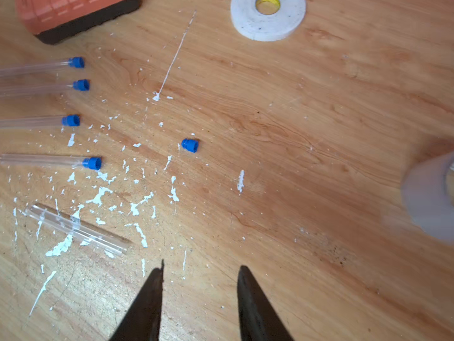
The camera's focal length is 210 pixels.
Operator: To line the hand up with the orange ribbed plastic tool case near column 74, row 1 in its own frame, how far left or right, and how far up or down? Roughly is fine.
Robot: 20 cm left, 14 cm up
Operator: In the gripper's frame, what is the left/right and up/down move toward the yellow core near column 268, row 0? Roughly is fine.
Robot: 11 cm right, 15 cm up
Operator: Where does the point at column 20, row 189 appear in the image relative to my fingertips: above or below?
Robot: Above
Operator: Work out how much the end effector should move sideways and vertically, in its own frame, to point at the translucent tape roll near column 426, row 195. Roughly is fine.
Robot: 25 cm right, 5 cm down
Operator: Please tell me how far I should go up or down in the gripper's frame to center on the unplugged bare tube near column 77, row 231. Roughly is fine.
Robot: 12 cm down
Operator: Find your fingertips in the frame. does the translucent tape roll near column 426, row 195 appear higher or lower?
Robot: Higher
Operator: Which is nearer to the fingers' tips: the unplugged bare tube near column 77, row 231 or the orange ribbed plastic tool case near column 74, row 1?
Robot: The unplugged bare tube
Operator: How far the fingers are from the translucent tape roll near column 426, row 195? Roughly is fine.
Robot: ~29 cm
